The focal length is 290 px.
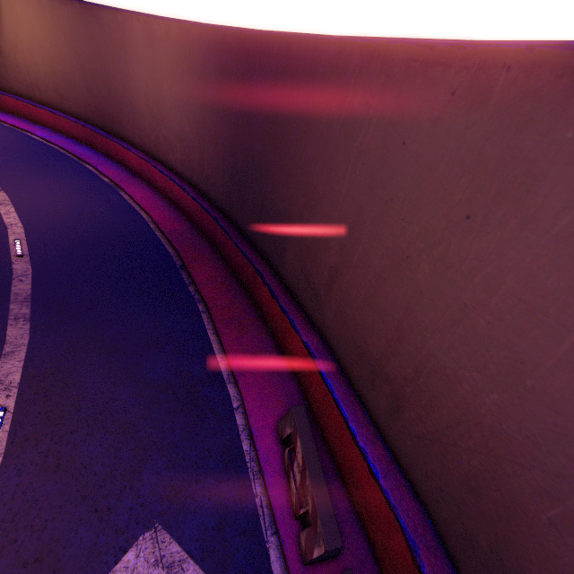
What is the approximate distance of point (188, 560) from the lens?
4.89 m

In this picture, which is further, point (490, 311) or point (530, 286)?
point (490, 311)

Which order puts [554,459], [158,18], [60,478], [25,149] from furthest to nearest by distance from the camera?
1. [25,149]
2. [158,18]
3. [60,478]
4. [554,459]

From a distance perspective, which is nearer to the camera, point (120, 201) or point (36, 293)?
point (36, 293)

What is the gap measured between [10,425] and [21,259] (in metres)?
6.43

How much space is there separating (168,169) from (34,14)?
1400cm

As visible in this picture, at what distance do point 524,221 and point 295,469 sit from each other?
5778mm

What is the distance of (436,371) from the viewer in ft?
15.2

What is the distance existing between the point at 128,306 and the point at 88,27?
17951mm

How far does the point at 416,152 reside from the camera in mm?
4773

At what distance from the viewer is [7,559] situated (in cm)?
447

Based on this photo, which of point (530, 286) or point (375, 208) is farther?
point (375, 208)

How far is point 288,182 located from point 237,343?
505 centimetres

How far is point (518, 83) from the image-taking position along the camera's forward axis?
3.37 m

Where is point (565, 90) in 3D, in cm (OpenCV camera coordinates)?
(291, -206, 300)

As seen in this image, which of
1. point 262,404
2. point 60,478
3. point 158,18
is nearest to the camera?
point 60,478

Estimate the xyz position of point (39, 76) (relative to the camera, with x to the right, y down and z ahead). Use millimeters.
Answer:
(-17349, -14714, 20078)

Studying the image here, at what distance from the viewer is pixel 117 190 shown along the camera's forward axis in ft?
51.5

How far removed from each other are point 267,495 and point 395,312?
4495 millimetres

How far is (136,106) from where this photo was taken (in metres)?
16.2

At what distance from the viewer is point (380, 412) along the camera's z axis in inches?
232

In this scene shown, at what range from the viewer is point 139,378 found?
7.30m

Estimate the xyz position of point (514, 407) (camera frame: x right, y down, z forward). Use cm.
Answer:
(287, 153, 363)
